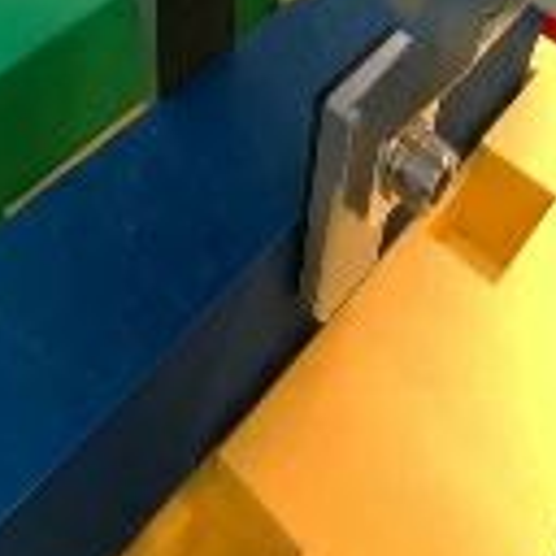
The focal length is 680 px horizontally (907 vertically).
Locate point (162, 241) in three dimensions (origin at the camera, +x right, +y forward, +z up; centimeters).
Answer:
(-2.0, 11.9, 0.5)

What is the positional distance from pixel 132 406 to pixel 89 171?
0.040m

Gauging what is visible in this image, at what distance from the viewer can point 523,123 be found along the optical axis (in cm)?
19.6

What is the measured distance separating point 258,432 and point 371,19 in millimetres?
76

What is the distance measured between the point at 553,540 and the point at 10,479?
10.1cm

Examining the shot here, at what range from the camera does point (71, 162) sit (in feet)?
0.570

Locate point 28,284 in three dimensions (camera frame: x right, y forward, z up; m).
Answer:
(-0.041, 0.109, -0.001)

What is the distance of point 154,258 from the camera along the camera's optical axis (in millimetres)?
116

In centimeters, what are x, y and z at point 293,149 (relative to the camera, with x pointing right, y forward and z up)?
(0.3, 13.5, 1.9)

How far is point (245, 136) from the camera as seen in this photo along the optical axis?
13.6cm

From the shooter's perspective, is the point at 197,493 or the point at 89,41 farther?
the point at 89,41

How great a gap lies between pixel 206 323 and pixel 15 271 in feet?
0.108

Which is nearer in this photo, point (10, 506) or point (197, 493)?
point (10, 506)

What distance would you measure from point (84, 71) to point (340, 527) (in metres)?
0.102

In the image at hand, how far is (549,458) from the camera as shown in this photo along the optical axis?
0.142m

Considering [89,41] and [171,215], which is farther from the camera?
[89,41]

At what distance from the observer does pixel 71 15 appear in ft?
0.522

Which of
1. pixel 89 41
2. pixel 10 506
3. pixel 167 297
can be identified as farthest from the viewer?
pixel 89 41

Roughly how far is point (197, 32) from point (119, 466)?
69 mm

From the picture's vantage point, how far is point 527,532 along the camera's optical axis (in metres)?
0.133

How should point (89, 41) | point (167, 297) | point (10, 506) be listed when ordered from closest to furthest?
point (10, 506), point (167, 297), point (89, 41)

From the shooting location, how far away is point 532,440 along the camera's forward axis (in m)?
0.144

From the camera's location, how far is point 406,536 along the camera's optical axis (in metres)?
0.130
